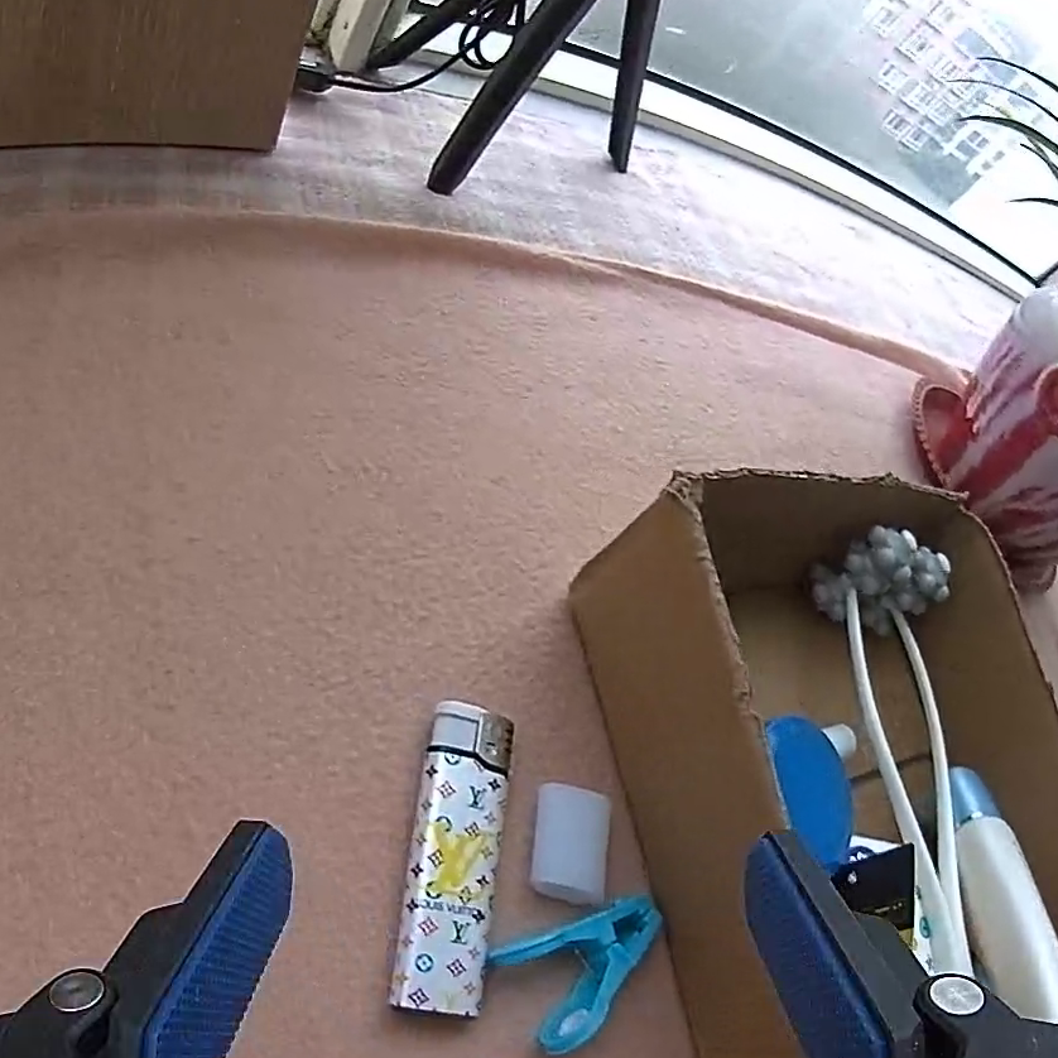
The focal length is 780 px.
### is the cardboard box at x=701, y=633 down or up from the small blue clip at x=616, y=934 in the photo? one word answer
Up.

### When the patterned lighter is moved to the cardboard box at x=701, y=633, does it go right or left in the photo?
Right.

### If the patterned lighter is your reference, is the cardboard box at x=701, y=633 up or down in this image?
Up.

### Given a 0.92 centimeters finger opening, is the patterned lighter narrow enough? Write 1 for yes and 0 for no.
0

